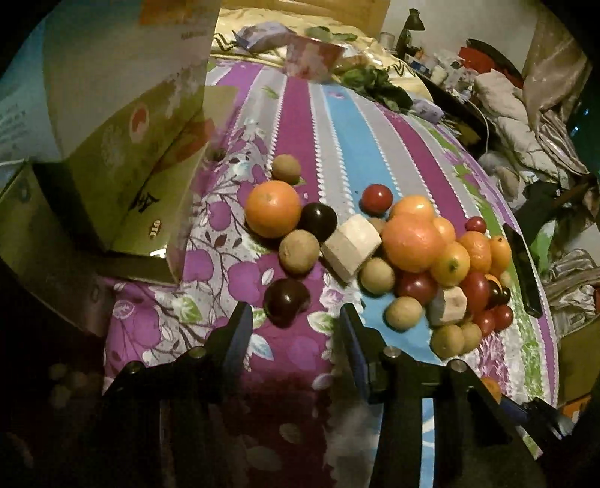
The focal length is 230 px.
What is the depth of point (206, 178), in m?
0.147
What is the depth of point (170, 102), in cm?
10.4
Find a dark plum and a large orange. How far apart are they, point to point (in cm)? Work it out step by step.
Dark plum: at (287, 300), depth ≈ 11.7 cm
Large orange: at (273, 208), depth ≈ 12.8 cm
Offset in the image plane ≈ 5.0 cm
Depth offset = 12.8 − 11.7 = 1.1 cm
Straight-line distance = √(offset in the image plane² + depth offset²) = √(5.0² + 1.1²) = 5.1 cm
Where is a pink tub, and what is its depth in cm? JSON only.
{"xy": [313, 60], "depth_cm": 34.2}
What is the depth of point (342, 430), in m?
0.098
